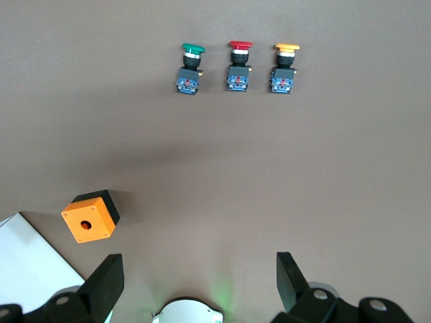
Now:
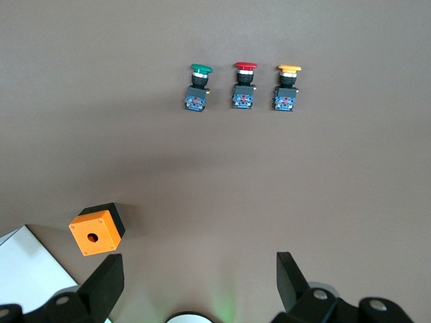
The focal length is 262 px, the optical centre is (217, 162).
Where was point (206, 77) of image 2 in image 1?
[198, 57]
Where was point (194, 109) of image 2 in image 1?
[187, 92]
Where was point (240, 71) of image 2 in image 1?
[235, 51]
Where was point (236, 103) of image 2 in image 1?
[230, 85]
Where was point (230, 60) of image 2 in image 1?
[224, 38]
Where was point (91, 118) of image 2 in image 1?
[79, 103]
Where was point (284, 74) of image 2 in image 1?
[281, 53]
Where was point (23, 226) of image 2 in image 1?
[16, 213]
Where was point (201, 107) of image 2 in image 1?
[193, 90]
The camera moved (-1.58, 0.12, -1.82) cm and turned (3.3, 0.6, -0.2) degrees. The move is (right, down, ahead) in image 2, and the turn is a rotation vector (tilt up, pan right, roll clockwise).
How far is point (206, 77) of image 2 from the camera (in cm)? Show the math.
Same point in image 1: (198, 57)
Lens distortion: small
Corrected for the turn = (198, 57) rotated by (-3.3, -0.6, 0.2) degrees = (196, 74)
Shift in x = 196 − 206 = -10 px
Pixels from centre = 196 − 217 = -21 px
Depth = (focal length × move right − pixels from centre × move ahead) ÷ shift = (262 × (-1.58) − (-21) × (-1.82)) ÷ (-10) = (-413.96 − 38.22) ÷ (-10) = -452.18 ÷ (-10) = 45.2 cm
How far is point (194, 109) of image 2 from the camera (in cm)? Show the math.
Same point in image 1: (187, 92)
Lens distortion: small
Corrected for the turn = (187, 92) rotated by (-3.3, -0.6, 0.2) degrees = (185, 108)
Shift in x = 185 − 194 = -9 px, too small to triangulate
Depth by eye ≈ 46.3 cm
